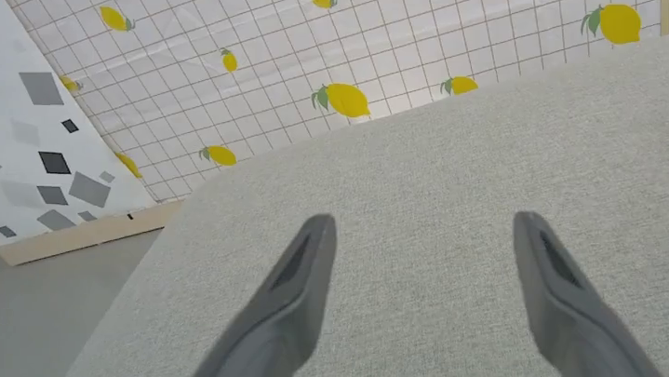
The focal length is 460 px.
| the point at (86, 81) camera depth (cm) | 108.1 |
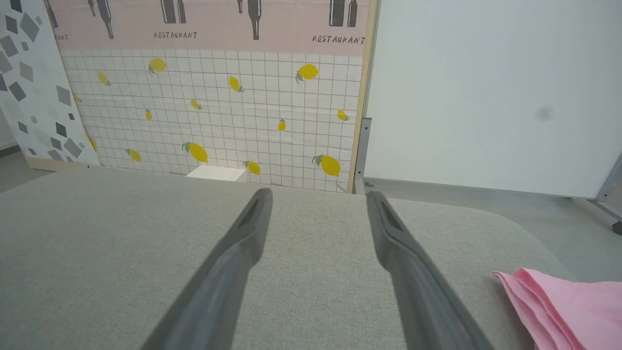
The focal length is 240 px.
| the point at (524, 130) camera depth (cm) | 100.4 |
